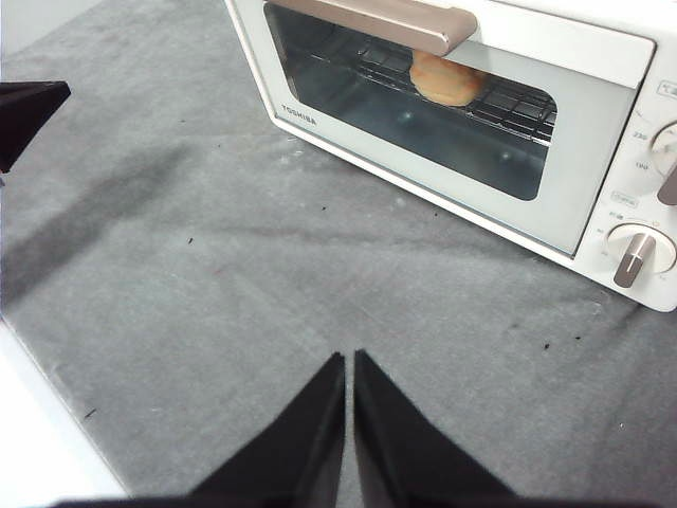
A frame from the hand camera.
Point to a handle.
[378, 20]
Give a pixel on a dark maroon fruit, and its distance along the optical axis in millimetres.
No dark maroon fruit in this image.
